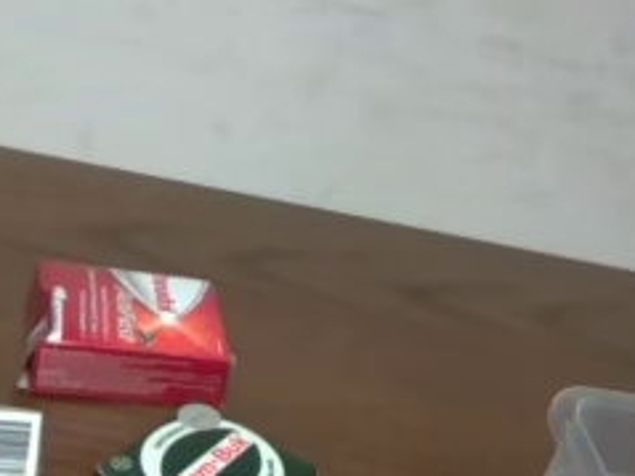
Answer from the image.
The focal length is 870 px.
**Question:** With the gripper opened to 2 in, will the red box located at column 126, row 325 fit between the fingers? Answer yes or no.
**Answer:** No

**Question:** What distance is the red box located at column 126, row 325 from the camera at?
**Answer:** ~0.387 m

